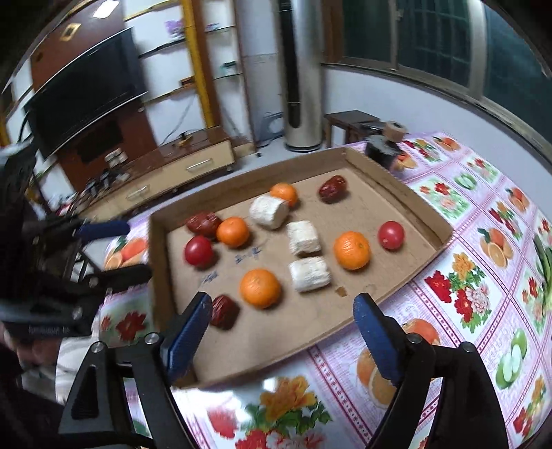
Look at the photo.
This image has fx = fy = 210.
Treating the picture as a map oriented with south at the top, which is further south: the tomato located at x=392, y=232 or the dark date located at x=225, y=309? the tomato
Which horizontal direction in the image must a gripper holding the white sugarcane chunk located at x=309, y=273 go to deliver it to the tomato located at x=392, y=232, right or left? right
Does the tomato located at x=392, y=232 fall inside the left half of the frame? no
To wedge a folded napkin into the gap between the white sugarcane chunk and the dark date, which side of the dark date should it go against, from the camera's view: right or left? right
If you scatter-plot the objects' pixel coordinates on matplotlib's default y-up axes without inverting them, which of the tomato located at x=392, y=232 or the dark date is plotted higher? the dark date
